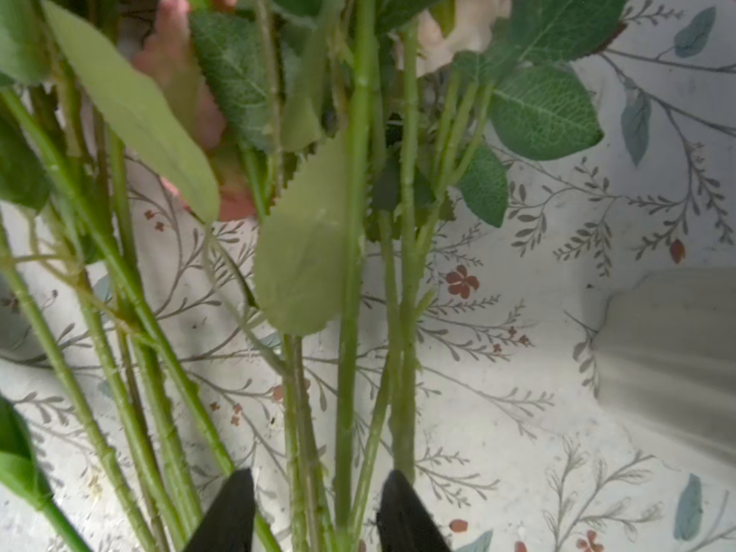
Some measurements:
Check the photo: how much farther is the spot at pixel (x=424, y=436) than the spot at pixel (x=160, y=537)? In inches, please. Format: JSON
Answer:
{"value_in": 1.6}
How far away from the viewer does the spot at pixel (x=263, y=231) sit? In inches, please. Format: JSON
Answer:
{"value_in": 4.2}
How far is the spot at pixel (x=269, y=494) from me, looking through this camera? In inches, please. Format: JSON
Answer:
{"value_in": 6.7}
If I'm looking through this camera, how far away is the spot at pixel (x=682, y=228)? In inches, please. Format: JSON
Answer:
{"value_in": 8.3}
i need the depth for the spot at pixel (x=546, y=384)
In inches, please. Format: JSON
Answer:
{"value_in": 7.7}
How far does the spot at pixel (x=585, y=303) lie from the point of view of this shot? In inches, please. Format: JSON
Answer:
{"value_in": 7.9}
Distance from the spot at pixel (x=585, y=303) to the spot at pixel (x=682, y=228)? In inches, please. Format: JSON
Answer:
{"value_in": 2.4}
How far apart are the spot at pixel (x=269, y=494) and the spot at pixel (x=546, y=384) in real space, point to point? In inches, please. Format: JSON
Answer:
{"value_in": 5.3}
